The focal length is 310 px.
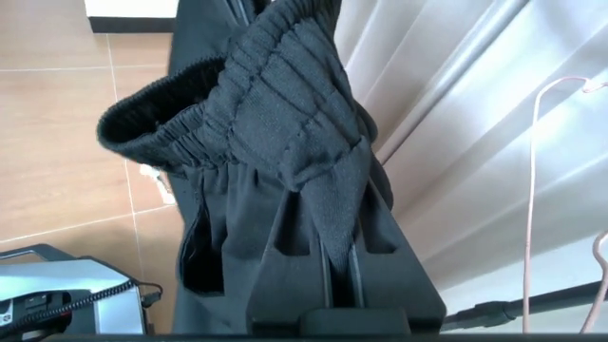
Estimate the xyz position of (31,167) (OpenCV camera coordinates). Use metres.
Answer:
(-1.044, -0.016, 1.162)

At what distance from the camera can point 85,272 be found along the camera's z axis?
0.830m

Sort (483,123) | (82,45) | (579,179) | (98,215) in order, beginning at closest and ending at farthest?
(579,179)
(483,123)
(98,215)
(82,45)

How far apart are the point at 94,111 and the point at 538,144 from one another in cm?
160.7

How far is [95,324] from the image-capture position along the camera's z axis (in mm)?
765

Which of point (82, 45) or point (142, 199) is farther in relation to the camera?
point (82, 45)

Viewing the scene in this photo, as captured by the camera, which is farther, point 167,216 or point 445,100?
point 167,216

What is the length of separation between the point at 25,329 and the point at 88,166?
0.656 m

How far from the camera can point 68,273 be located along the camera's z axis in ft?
2.670

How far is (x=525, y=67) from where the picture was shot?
2.017 ft

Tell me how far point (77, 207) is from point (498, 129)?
1390mm

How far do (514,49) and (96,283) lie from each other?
1.158 m

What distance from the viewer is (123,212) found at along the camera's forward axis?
1176 millimetres

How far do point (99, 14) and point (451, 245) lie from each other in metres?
1.948

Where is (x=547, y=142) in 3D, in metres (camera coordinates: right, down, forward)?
(0.493, -0.058, 0.611)

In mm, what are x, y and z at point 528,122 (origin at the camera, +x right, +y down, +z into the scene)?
(473, -104, 636)

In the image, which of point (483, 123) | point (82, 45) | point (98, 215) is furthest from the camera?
point (82, 45)

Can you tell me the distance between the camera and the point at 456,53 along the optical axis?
71.7cm

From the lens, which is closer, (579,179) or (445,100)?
(579,179)

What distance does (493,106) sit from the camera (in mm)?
693

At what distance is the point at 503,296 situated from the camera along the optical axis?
2.497 ft

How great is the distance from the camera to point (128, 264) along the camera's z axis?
109.6 centimetres

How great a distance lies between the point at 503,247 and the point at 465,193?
0.515 ft
